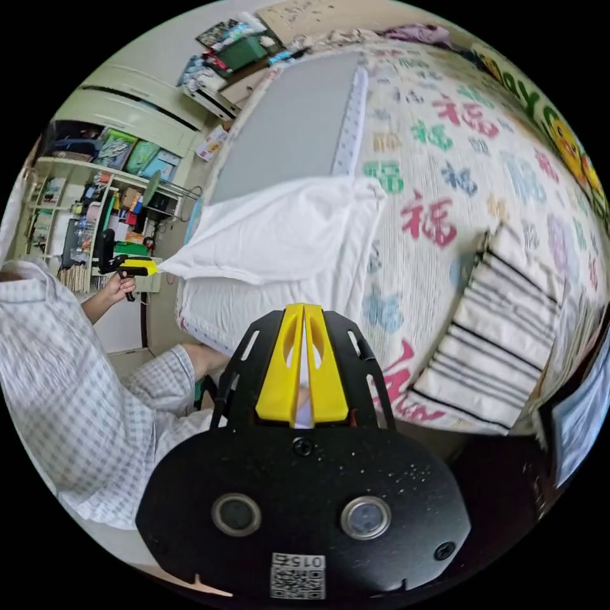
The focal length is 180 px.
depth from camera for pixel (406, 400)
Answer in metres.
0.344 metres.

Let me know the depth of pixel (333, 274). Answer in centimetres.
39.7 centimetres.

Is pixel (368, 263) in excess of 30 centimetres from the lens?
Yes.

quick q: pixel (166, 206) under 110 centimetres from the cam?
No.

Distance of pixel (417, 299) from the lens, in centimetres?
32.9 centimetres.

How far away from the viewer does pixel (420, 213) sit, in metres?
0.309 metres.

